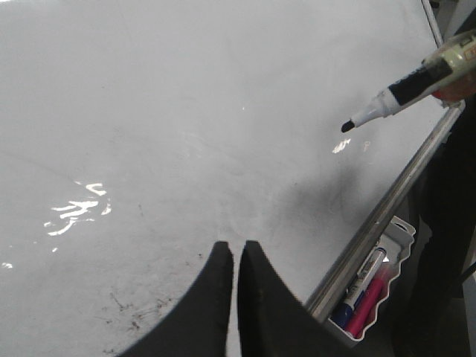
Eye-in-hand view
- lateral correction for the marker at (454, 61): Right 109 mm.
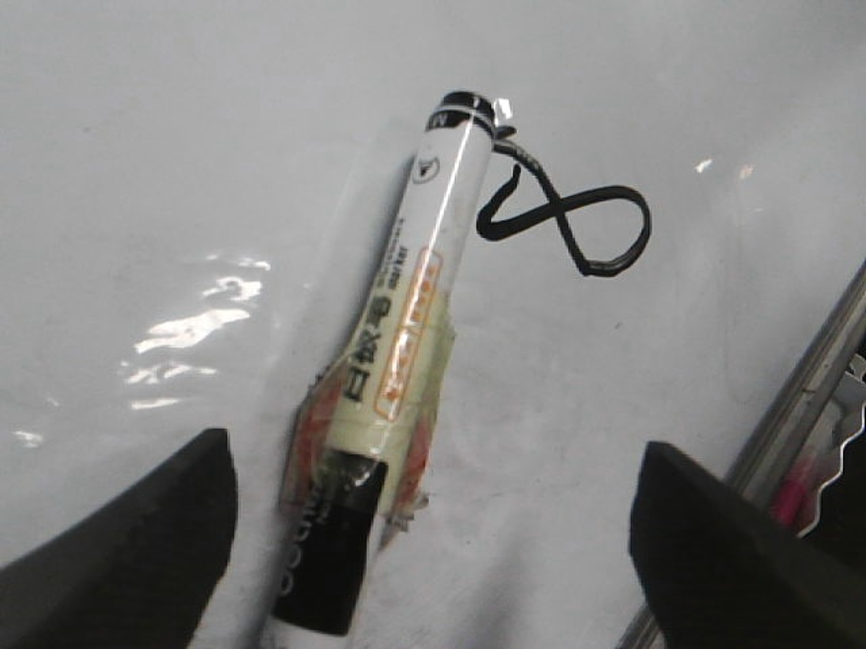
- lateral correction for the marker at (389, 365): Left 8 mm.
